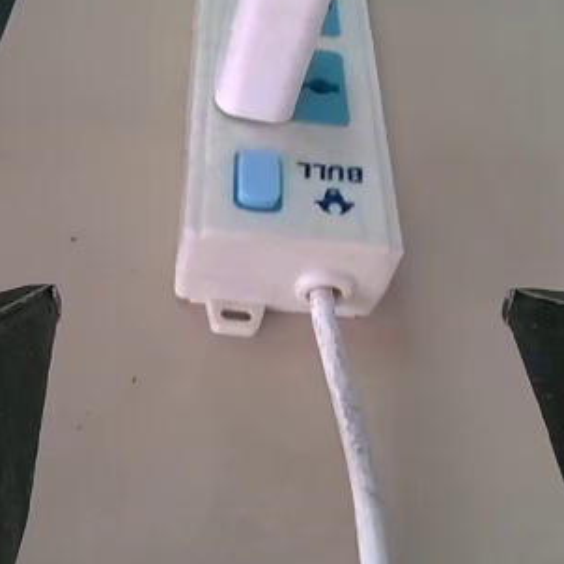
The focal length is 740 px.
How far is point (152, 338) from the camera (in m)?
0.203
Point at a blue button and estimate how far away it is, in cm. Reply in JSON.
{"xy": [256, 183], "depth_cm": 18.4}
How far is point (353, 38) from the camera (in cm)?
23.2
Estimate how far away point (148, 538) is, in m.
0.171
